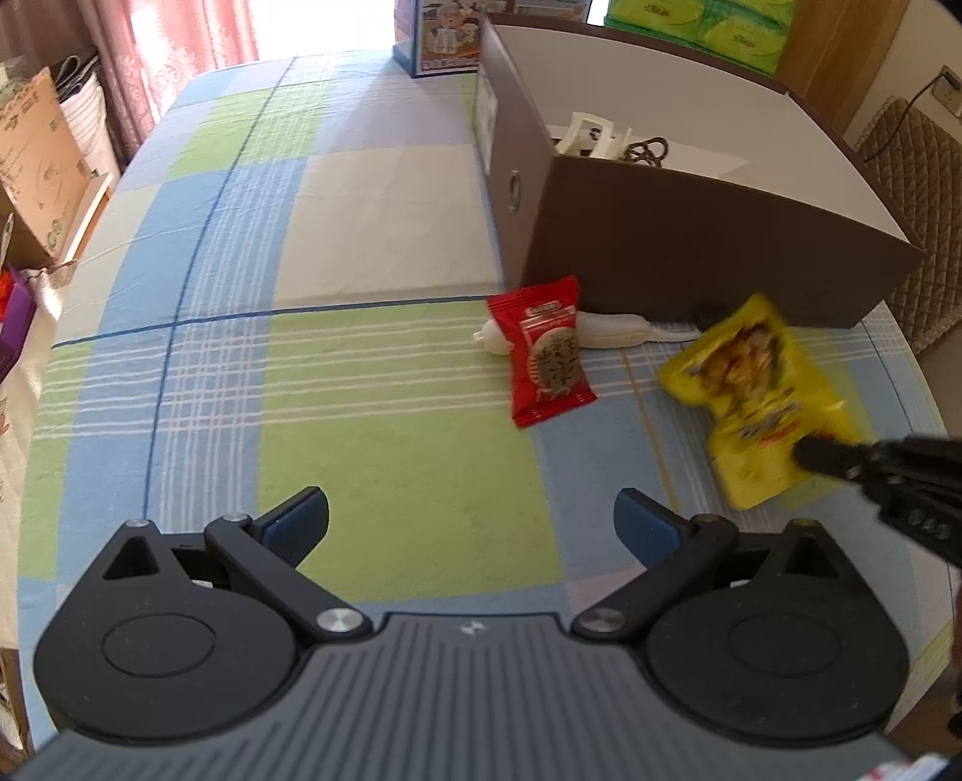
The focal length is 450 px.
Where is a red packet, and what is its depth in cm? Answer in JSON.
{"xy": [536, 318], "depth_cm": 22.2}
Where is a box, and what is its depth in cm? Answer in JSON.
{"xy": [759, 199], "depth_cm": 17.7}
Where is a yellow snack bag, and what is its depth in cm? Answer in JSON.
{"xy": [766, 397], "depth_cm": 19.9}
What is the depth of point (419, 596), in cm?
19.0
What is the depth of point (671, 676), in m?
0.045
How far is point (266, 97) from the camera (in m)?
0.388
